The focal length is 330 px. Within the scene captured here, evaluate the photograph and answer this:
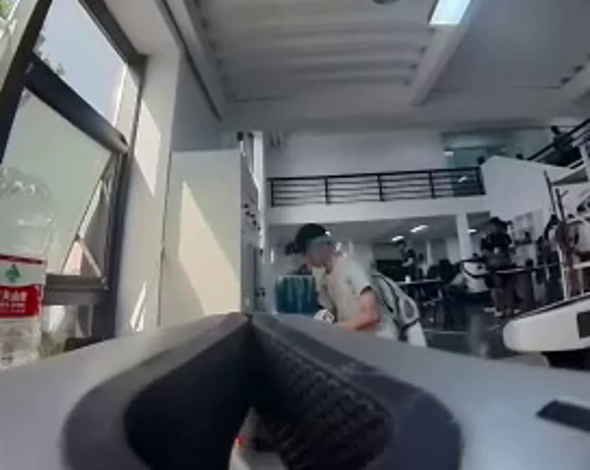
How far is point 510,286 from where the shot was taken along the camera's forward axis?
4532mm

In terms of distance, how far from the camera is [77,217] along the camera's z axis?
53.72 inches

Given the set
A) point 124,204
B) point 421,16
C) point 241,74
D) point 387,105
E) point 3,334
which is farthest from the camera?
point 387,105

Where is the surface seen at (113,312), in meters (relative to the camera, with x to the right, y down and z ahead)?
(-0.927, 0.448, 1.586)

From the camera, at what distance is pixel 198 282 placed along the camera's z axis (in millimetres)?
1625

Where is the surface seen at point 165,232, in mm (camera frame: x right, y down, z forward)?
(-677, 6, 1659)

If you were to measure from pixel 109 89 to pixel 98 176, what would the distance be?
1.794 ft

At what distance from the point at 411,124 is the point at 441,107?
342 millimetres

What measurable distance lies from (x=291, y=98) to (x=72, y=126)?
2184 millimetres

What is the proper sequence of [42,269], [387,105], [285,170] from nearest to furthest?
[42,269] → [387,105] → [285,170]

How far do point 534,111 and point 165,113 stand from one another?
3504 mm

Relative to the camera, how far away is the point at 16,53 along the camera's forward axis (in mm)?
757

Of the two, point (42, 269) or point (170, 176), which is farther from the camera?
point (170, 176)

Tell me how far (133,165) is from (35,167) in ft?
2.254

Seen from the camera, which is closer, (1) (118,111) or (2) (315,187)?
(1) (118,111)

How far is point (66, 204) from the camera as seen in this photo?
126.8cm

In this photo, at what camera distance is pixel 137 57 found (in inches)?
69.32

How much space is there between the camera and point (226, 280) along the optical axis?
1621mm

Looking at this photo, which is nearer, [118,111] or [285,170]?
[118,111]

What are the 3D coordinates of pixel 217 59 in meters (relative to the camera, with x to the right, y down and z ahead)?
(-0.611, -1.425, 2.349)

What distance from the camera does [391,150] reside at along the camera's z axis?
450.5cm

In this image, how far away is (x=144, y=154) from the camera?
1.709m

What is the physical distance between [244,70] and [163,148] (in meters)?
1.284
